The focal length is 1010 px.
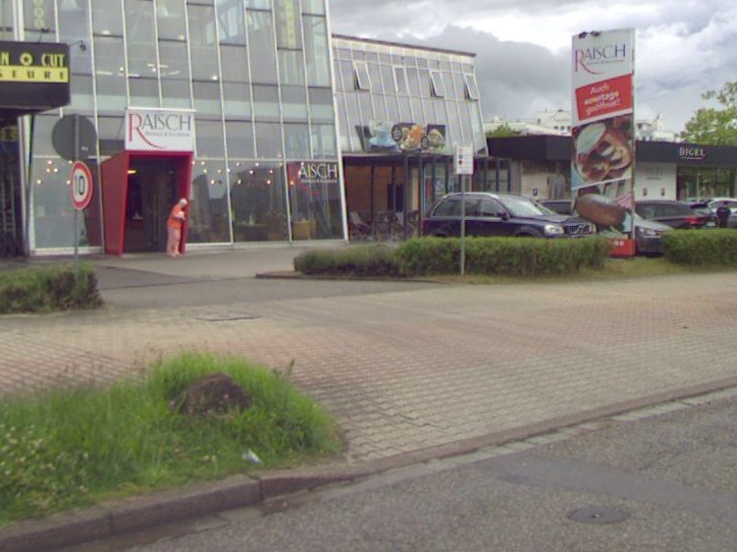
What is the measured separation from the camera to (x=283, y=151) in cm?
3397

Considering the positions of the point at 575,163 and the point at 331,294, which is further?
the point at 575,163

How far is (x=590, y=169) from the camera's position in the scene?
2663 cm

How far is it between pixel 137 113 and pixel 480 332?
18.8 meters

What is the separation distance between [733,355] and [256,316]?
17.6ft

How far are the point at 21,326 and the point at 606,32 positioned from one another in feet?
63.1

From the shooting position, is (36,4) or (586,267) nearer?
(586,267)

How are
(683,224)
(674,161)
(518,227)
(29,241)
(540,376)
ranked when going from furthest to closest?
(674,161)
(29,241)
(683,224)
(518,227)
(540,376)

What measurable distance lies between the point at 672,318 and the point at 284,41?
22.3 metres

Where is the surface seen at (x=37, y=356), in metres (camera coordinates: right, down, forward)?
(-2.96, 0.71, 8.79)

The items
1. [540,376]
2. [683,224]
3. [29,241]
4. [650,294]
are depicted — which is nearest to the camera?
[540,376]

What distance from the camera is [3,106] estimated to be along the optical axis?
2908cm

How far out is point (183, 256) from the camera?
93.7ft

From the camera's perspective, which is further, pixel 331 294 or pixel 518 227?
pixel 518 227

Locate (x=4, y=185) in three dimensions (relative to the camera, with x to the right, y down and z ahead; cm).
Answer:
(-1259, -298, 3359)

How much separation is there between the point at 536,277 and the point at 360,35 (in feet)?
78.5

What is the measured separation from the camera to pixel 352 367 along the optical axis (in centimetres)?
932

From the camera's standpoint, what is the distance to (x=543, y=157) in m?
49.5

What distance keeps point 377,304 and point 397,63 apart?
3028cm

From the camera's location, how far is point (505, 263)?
20.5m

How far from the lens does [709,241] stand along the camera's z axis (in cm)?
2658

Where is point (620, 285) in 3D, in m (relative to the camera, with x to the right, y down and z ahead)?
(4.47, 0.14, 19.35)

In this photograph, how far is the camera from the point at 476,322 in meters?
13.0
